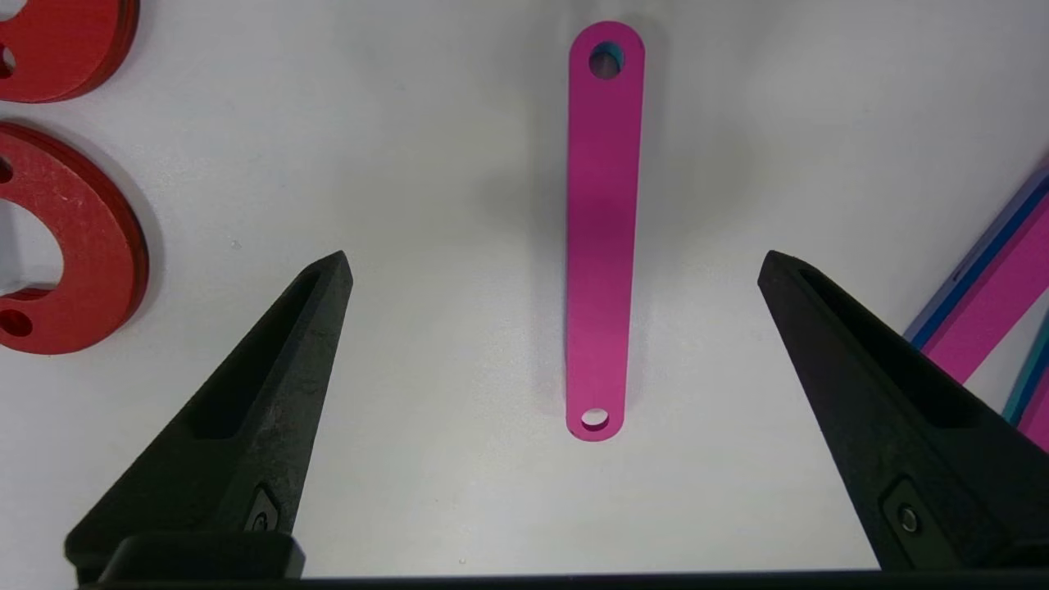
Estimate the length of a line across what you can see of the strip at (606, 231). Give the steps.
Real span ≈ 2.0 cm
Edge pixels: (567, 230), (635, 232)
Span in the image = sqrt((635 - 567)^2 + (232 - 230)^2) = 68 px
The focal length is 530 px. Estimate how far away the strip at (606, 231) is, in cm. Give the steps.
Distance = focal length * real span / span in the image = 530 * 2.0 / 68 = 15.6 cm
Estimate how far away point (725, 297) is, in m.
0.177
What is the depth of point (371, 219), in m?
0.163
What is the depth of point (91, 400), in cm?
18.5
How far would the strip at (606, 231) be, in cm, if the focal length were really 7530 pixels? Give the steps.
Distance = focal length * real span / span in the image = 7530 * 2.0 / 68 = 221.5 cm
